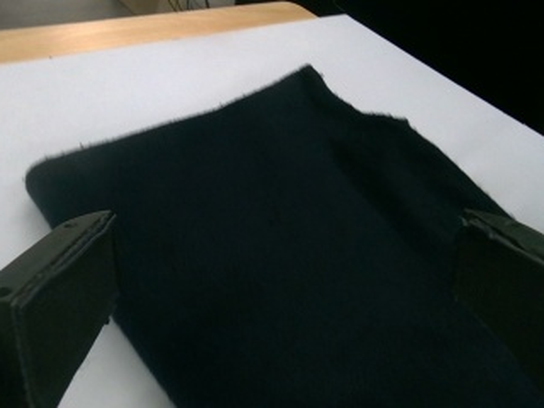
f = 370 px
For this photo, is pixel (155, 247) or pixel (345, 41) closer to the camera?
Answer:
pixel (155, 247)
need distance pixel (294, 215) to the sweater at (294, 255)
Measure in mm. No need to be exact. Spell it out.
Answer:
thirty-one millimetres
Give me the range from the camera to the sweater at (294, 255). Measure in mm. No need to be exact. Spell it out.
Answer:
two hundred sixteen millimetres
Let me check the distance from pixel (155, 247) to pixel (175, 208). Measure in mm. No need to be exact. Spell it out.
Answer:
thirty millimetres
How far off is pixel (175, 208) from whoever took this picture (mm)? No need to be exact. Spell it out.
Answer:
two hundred fourteen millimetres
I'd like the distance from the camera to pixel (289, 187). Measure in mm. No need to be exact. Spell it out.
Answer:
two hundred fifty millimetres
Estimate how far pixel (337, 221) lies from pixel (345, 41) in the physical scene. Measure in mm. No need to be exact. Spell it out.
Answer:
three hundred thirteen millimetres
